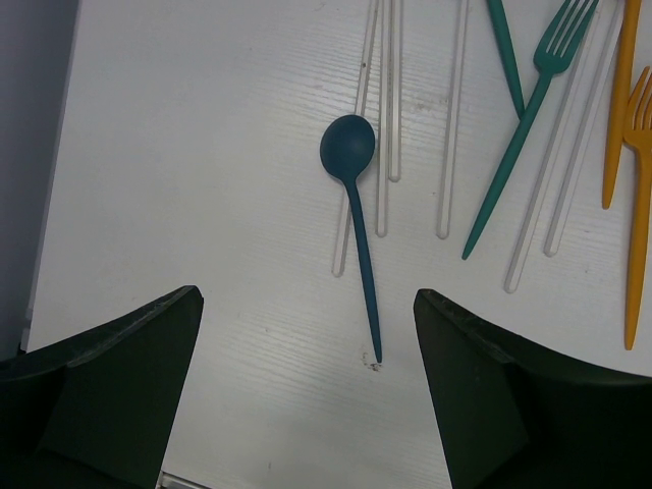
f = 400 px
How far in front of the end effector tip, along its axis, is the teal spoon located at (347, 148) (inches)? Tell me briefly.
5.4 in forward.

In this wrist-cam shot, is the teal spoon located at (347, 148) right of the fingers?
yep

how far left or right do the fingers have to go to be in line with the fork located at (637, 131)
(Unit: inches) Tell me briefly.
My estimate is 8.0 in right.

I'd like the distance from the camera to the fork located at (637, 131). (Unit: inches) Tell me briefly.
Depth: 9.8 in.

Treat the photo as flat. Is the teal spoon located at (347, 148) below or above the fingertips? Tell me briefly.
In the photo, the teal spoon located at (347, 148) is above the fingertips.

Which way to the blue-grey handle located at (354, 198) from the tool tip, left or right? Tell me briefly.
Right, I think.

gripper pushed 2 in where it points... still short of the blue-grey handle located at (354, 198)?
yep

